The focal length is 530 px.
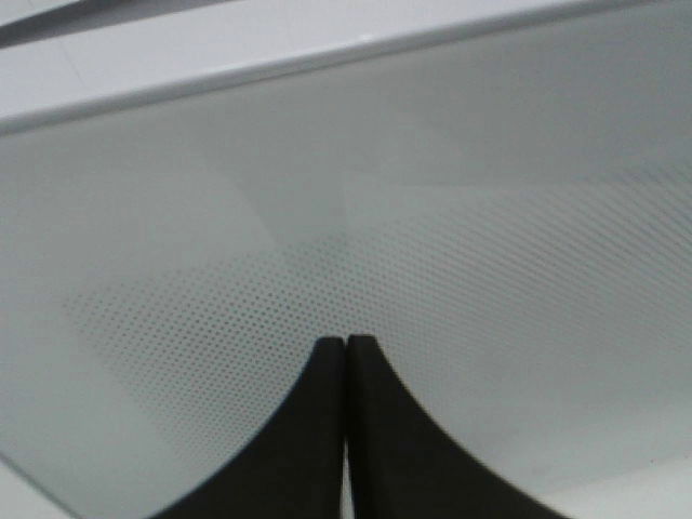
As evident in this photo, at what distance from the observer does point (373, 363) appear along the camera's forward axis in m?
0.10

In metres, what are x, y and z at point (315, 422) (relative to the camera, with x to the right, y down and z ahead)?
(-0.004, 0.028, 0.082)

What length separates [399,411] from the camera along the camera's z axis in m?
0.09

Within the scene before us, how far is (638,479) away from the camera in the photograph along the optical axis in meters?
0.27

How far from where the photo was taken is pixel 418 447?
0.07 m

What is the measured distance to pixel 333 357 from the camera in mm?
104

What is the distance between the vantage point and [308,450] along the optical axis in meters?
0.07

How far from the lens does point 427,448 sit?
7.4 centimetres

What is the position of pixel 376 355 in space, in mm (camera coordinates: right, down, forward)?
(7, 24, 106)

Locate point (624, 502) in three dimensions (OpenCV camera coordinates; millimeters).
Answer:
(139, 132, 267)

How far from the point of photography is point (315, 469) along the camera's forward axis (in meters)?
0.07

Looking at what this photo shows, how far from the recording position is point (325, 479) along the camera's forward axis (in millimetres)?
66
